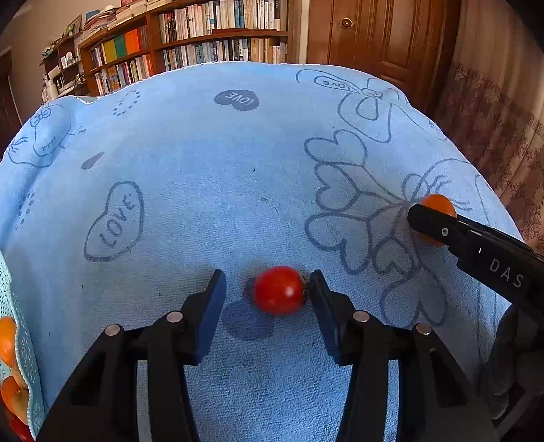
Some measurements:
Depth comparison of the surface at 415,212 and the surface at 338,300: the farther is the surface at 415,212.
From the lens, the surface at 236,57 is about 90.6 centimeters away.
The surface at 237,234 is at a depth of 14.5 centimeters.
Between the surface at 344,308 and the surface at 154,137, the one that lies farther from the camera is the surface at 154,137.
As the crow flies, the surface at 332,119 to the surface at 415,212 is 16.9 centimeters.
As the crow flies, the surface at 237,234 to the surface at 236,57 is 117.2 centimeters.
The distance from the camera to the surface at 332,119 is 24.6 centimeters.
